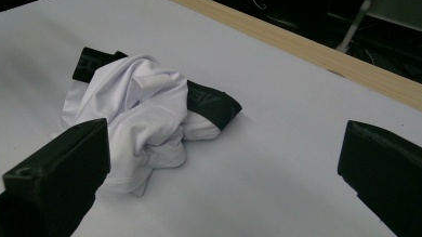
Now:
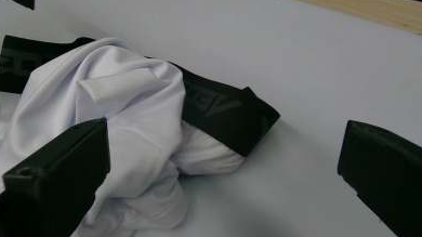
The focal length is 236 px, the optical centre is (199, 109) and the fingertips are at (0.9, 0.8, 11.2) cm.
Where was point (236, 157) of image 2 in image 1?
[216, 129]
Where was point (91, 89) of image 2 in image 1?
[140, 81]
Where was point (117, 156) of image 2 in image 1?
[153, 119]
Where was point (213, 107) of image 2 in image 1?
[204, 100]
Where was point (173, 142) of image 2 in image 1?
[183, 115]
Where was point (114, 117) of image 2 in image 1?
[147, 100]
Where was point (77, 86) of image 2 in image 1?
[130, 79]
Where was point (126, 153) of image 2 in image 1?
[157, 117]
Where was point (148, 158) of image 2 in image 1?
[170, 121]
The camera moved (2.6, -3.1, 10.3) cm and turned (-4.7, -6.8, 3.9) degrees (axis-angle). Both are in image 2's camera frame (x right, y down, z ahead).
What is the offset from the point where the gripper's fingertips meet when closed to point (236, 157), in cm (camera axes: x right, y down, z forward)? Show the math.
Match in image 1: (216, 129)
Lens distortion: small
With the camera's turn undone = (216, 129) rotated by (4.7, 6.8, -3.9) degrees = (245, 108)
Shift in y = 108 - 157 = -49 px
Pixels from centre = 108 - 109 = -1 px
Depth = (focal length · move down - pixels from centre · move ahead) / shift = (236 · (-3.1) - (-1) · 10.3) / (-49) = (-731.6 - (-10.3)) / (-49) = -721.3 / (-49) = 14.7 cm
Right of the camera = (x - centre x) · depth / focal length = (236 - 199) · 14.7 / 236 = 2.3 cm
Down from the camera = (y - centre y) · depth / focal length = (157 - 109) · 14.7 / 236 = 3.0 cm
Offset = (right, down, depth) - fingertips = (2.3, 3.0, 14.7) - (0.9, 0.8, 11.2) = (1.4, 2.2, 3.5) cm
If I closed now, would that point be between the fingertips? no
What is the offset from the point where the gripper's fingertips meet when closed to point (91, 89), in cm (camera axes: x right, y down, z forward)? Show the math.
Match in image 1: (140, 81)
Lens distortion: small
With the camera's turn undone = (140, 81) rotated by (4.7, 6.8, -3.9) degrees = (166, 65)
Shift in x = 166 - 91 = 75 px
Pixels from centre = 166 - 199 = -33 px
Depth = (focal length · move right - pixels from centre · move ahead) / shift = (236 · 2.6 - (-33) · 10.3) / 75 = (613.6 - (-339.9)) / 75 = 953.5 / 75 = 12.7 cm
Right of the camera = (x - centre x) · depth / focal length = (91 - 199) · 12.7 / 236 = -5.8 cm
Down from the camera = (y - centre y) · depth / focal length = (89 - 109) · 12.7 / 236 = -1.1 cm
Offset = (right, down, depth) - fingertips = (-5.8, -1.1, 12.7) - (0.9, 0.8, 11.2) = (-6.7, -1.9, 1.5) cm
If I closed now, would that point be between the fingertips? no
